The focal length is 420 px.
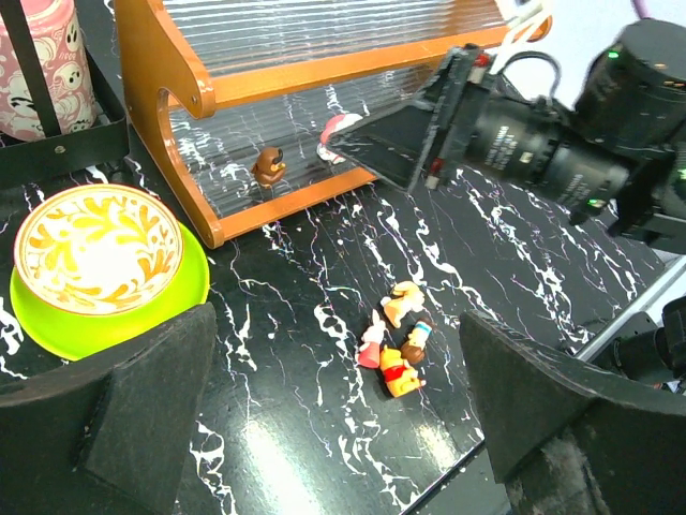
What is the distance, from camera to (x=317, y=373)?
399 millimetres

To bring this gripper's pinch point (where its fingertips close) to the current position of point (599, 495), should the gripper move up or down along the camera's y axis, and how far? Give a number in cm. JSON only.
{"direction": "down", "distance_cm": 2.1}

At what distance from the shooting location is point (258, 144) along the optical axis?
49.6 centimetres

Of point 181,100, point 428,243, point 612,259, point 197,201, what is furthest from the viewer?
point 612,259

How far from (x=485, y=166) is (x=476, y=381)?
21.0 cm

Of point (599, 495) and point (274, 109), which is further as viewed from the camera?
point (274, 109)

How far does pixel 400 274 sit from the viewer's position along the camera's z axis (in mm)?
484

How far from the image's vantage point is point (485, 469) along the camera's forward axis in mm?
413

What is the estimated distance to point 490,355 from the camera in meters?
0.119

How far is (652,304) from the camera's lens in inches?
24.44

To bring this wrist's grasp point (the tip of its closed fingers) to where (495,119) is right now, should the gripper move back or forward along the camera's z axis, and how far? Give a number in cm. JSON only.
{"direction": "forward", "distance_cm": 13.4}

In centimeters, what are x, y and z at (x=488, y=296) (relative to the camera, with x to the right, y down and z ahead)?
(17.8, 4.3, 51.5)

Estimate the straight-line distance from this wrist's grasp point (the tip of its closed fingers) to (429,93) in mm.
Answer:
194

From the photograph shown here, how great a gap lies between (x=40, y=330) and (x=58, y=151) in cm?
15.1

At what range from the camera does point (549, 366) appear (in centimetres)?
9.1

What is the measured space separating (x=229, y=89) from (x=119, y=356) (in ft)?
0.863

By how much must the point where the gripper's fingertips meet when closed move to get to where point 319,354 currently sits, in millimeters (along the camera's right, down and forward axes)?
(-22, 71, 259)

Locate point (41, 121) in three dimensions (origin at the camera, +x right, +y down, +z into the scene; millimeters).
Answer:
(-239, -110, 326)

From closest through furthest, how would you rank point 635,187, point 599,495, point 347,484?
point 599,495
point 635,187
point 347,484

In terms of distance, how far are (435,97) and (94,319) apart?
31.9 centimetres

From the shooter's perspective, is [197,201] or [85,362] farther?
[197,201]

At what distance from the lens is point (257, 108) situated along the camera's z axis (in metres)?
0.520

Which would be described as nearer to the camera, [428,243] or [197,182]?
[197,182]

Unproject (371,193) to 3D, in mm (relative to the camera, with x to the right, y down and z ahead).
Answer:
(34, -85, 524)

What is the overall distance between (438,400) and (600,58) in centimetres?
32.7

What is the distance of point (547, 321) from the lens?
53.2cm

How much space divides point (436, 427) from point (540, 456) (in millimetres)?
353
